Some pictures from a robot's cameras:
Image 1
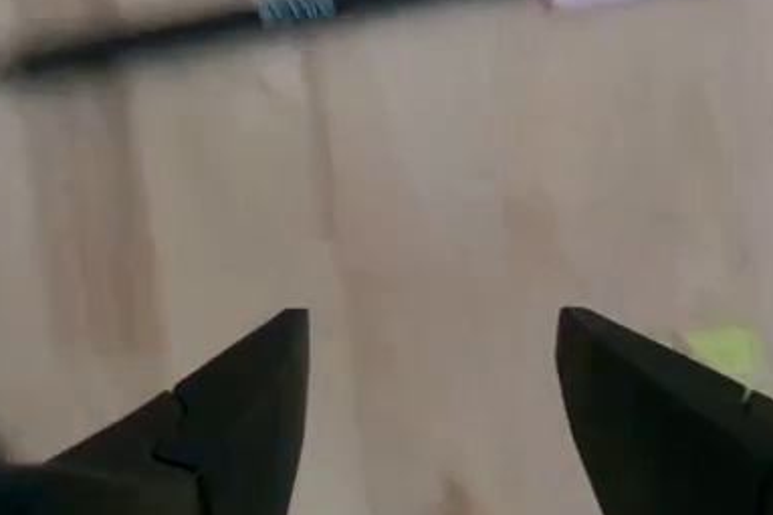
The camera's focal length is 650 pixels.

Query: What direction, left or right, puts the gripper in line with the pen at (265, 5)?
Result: Left
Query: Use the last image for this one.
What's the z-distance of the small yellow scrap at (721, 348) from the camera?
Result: 193 millimetres
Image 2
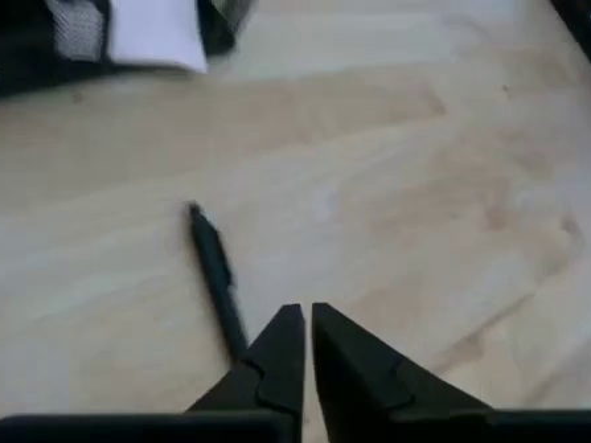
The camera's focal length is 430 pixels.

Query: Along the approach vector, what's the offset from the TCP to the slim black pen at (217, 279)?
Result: 78 millimetres
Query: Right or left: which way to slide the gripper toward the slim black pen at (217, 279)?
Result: Left
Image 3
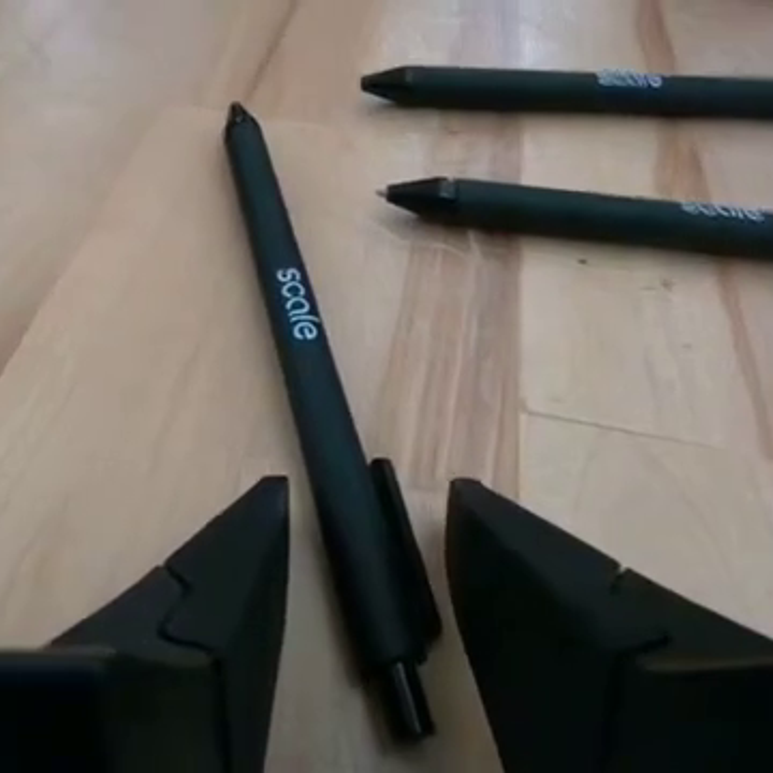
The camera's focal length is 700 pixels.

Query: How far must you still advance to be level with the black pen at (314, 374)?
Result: 23 millimetres
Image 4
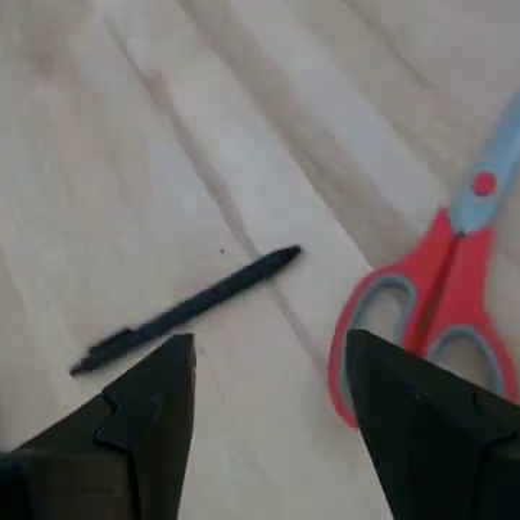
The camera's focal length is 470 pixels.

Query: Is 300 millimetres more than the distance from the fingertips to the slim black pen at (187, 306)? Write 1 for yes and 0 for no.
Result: 1
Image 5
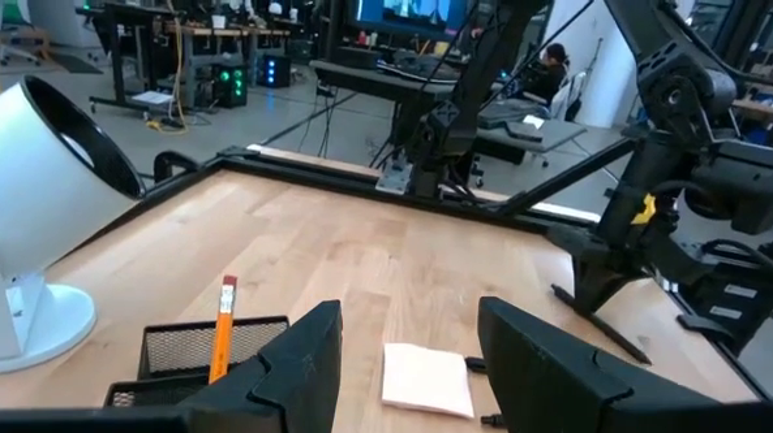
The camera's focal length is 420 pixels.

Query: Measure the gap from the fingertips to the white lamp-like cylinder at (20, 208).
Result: 279 millimetres
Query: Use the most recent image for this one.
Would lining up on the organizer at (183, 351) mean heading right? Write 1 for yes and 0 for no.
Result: 0
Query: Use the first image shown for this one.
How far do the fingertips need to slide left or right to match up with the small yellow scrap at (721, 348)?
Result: Right: 95 millimetres
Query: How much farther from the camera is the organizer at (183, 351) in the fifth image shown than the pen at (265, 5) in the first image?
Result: 153 millimetres
